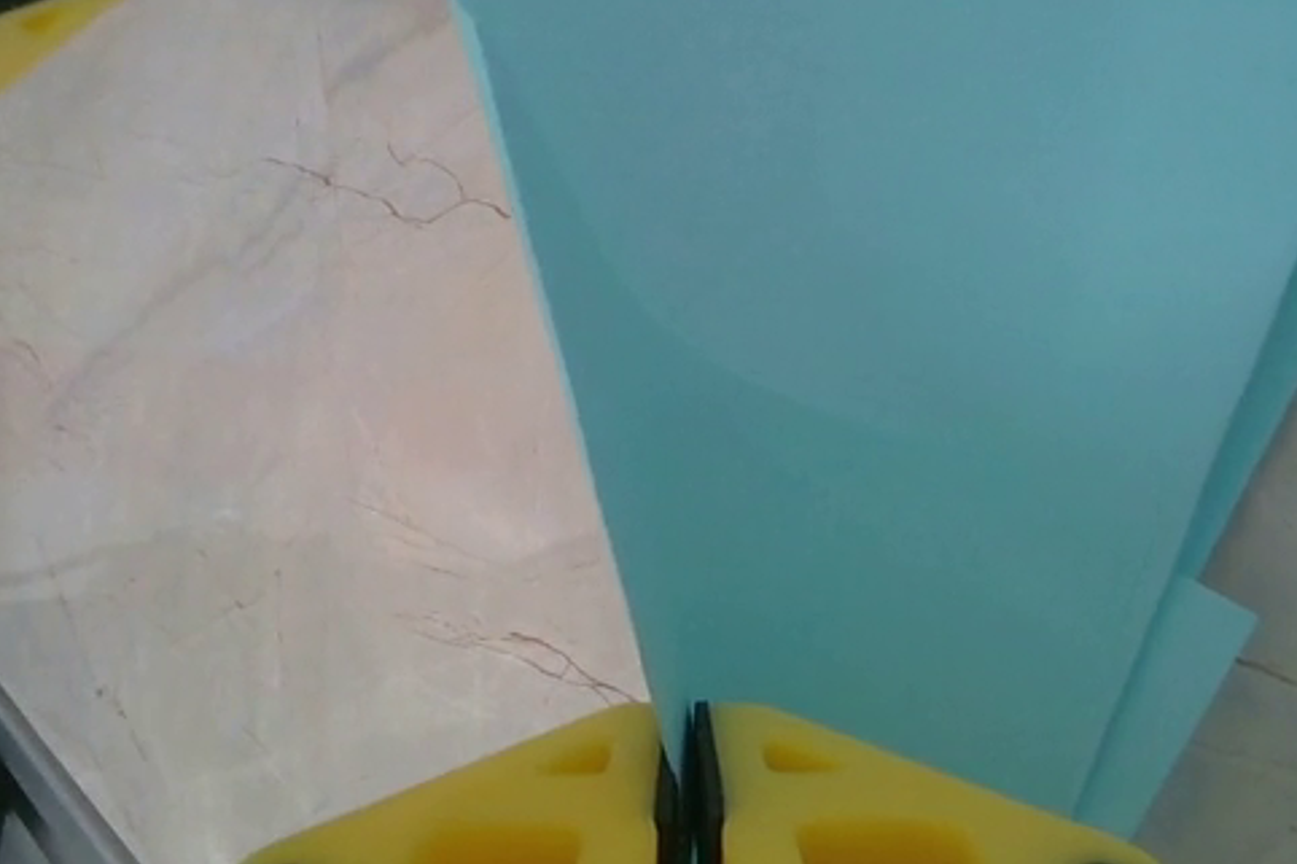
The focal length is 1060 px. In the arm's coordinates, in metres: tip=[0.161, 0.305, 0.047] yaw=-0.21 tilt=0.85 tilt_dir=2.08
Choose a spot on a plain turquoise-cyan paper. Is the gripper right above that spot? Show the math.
Plain turquoise-cyan paper: at (932, 44)
Spot straight below the gripper: (880, 694)
Gap right in the picture ≈ 0.010 m
Gap up in the picture ≈ 0.077 m
Picture right, in the arm's axes = (cos(yaw), sin(yaw)) = (cos(-0.21), sin(-0.21)) = (0.978, -0.208)
Picture up, in the arm's axes = (-sin(yaw), cos(yaw)) = (0.208, 0.978)
Move = gap right * picture right + gap up * picture up = 0.010 * (0.978, -0.208) + 0.077 * (0.208, 0.978) = (0.026, 0.073) m
New position = tip + move = (0.161, 0.305) + (0.026, 0.073) = (0.187, 0.378) m
Distance to move = sqrt(0.026^2 + 0.073^2) = 0.077 m
Lined up (within 0.02 m)? 0.077 >= 0.02, so no
